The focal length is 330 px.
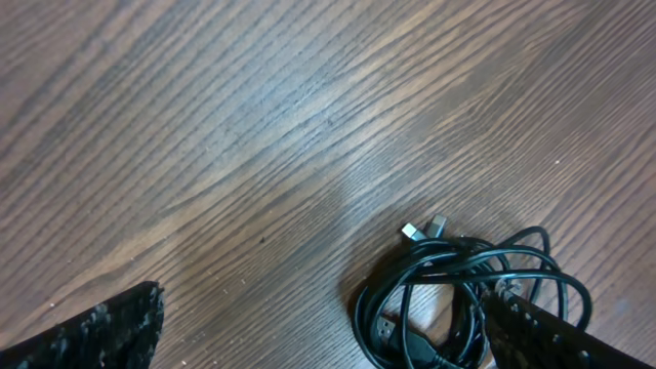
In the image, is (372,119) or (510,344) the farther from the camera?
(372,119)

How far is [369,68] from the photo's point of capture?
21.7 cm

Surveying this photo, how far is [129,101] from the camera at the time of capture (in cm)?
20.4

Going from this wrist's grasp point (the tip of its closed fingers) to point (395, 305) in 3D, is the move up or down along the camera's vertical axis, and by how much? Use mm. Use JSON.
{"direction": "down", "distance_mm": 49}

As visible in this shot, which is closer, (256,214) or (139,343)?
(139,343)

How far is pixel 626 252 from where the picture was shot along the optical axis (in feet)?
0.794

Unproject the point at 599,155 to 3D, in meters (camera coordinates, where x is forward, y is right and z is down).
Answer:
(0.236, 0.194, -0.021)

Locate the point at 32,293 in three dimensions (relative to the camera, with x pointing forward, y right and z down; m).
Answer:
(0.204, -0.183, 0.067)

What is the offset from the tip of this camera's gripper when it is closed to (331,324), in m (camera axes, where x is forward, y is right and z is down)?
(0.128, 0.003, 0.060)

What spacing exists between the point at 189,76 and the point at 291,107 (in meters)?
0.066

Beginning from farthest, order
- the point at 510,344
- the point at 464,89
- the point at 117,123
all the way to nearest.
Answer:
the point at 464,89 → the point at 117,123 → the point at 510,344

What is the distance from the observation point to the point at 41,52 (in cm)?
19.8

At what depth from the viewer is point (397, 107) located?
0.722ft

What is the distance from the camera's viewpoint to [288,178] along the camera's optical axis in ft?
0.707

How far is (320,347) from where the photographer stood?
8.77 inches

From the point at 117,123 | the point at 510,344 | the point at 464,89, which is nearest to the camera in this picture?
the point at 510,344

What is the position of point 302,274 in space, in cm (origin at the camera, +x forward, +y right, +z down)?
(21.9, -1.7, 5.9)

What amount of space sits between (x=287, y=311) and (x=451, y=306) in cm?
11.3

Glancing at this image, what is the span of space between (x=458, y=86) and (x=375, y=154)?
2.88 inches

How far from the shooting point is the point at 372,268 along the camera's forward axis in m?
0.224

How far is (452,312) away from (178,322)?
18.4 cm

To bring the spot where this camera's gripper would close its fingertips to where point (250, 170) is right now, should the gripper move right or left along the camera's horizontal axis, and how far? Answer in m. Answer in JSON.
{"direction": "left", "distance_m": 0.049}

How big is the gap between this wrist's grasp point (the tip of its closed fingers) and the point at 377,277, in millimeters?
117

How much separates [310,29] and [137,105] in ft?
0.386

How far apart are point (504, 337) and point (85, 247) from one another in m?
0.231

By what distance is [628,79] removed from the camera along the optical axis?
0.236 meters
